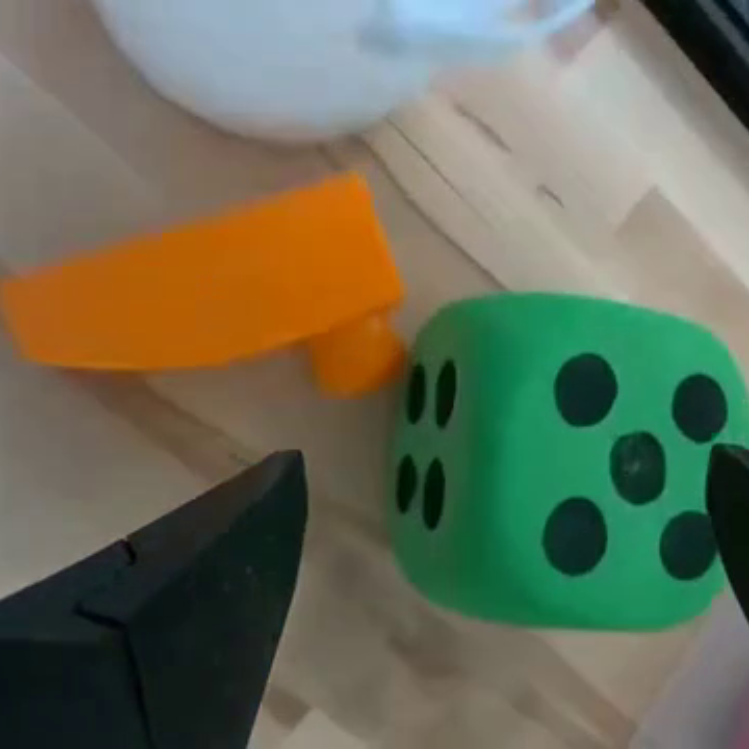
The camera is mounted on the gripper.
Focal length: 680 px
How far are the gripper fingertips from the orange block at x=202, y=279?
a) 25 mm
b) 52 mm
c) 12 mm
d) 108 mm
d) 108 mm

